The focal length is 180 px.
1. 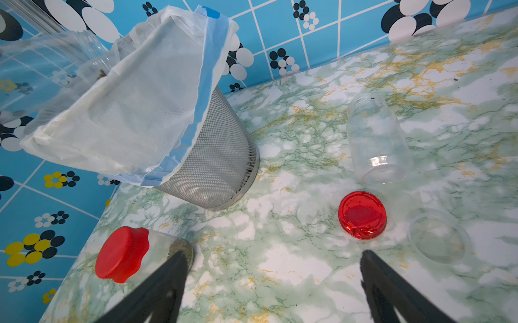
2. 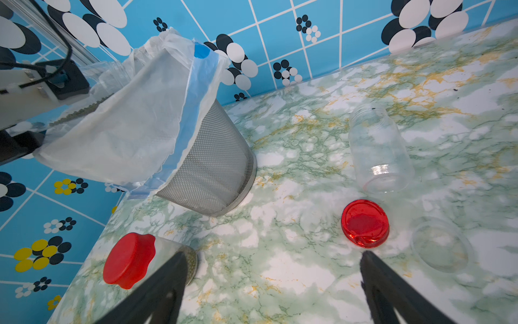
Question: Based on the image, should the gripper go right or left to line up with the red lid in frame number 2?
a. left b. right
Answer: a

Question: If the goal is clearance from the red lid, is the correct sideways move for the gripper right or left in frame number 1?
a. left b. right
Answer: b

